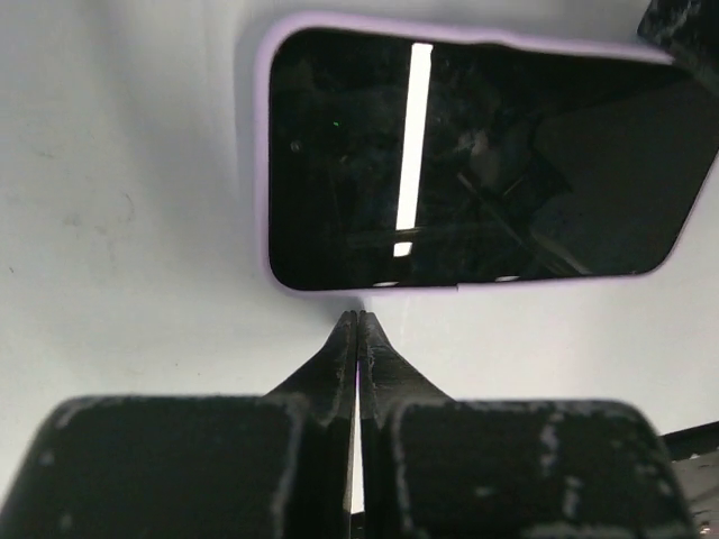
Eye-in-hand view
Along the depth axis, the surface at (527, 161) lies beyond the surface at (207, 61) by 0.020 meters.
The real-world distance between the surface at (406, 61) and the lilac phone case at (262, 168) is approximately 0.045 meters.
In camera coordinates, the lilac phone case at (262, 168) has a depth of 0.117 meters.
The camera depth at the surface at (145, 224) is 0.120 meters.
